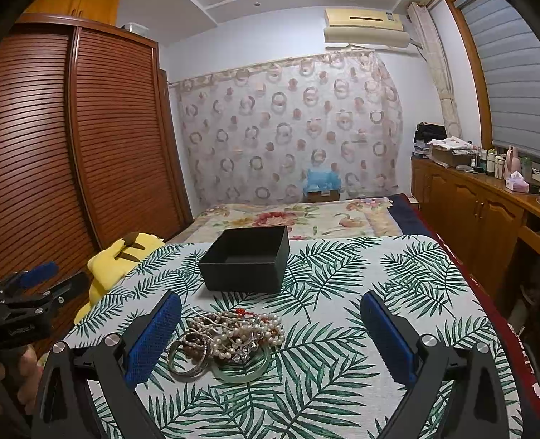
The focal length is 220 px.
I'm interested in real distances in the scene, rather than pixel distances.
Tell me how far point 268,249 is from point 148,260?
12.24 inches

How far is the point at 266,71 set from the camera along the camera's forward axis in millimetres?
1853

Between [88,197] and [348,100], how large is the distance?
85.51 inches

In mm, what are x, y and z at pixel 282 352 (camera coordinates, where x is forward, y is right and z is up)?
(220, 15, -152)

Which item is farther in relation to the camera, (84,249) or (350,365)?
(84,249)

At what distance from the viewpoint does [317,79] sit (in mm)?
1807

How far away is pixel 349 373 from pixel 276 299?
15.6cm

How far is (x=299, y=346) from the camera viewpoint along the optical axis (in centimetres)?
22.5

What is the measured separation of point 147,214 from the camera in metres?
1.143

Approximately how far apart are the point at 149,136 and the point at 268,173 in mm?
1303

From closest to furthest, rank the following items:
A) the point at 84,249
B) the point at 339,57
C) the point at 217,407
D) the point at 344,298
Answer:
the point at 217,407
the point at 344,298
the point at 84,249
the point at 339,57

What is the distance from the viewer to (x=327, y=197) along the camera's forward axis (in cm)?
199.6

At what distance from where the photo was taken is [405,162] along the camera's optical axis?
1.918m

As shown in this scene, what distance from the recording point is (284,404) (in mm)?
156

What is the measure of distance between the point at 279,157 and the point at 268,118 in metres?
0.417

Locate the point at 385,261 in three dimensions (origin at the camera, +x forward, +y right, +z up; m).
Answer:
(0.343, 0.201, -0.070)

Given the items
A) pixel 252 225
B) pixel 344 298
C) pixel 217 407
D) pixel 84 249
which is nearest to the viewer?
pixel 217 407

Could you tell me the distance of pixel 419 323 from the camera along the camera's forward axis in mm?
208

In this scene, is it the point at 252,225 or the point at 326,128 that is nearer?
the point at 252,225

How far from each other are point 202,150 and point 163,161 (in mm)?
1011

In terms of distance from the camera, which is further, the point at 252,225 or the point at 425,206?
the point at 425,206

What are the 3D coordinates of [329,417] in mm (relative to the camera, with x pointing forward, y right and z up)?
(134, 55, -179)

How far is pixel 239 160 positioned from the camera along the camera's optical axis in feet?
7.305
